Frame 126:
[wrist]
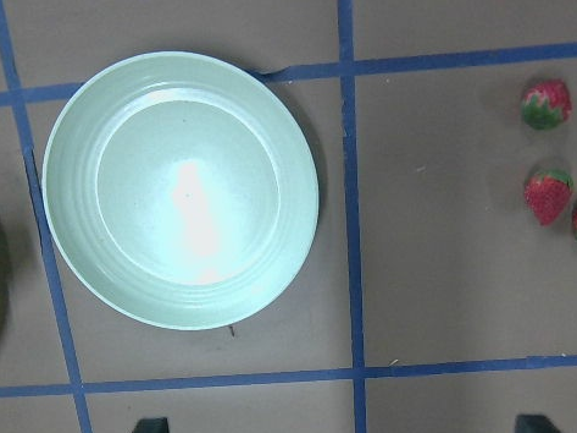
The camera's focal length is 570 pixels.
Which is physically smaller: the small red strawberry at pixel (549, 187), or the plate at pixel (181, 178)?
small red strawberry
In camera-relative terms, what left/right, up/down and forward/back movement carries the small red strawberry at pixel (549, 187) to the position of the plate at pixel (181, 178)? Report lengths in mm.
left: 260, up: 11, forward: 24
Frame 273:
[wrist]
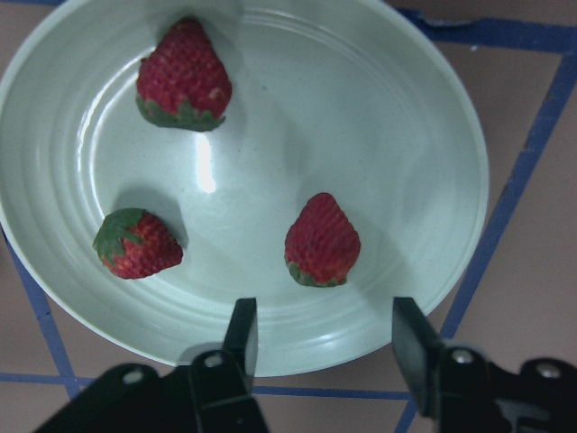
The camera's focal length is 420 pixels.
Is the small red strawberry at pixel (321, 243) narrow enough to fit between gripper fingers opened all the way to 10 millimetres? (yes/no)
no
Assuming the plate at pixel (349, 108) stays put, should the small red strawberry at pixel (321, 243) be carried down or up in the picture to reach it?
up
